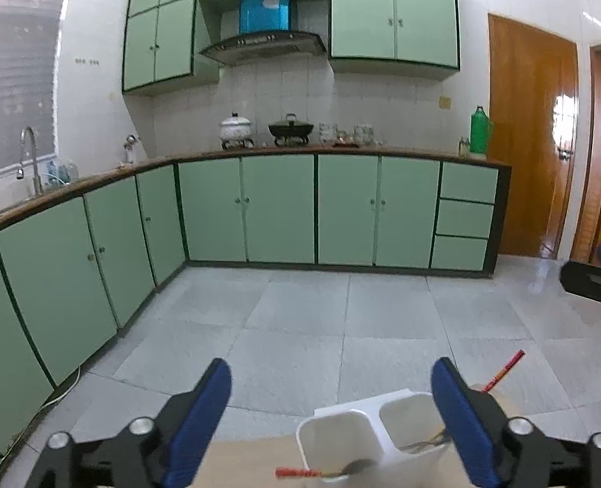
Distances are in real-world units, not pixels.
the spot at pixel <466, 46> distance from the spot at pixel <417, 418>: 257.4cm.
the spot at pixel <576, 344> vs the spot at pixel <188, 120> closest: The spot at pixel <576, 344>.
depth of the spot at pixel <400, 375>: 113.7cm.
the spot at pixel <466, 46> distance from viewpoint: 183.9cm.
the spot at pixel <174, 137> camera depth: 250.1cm.
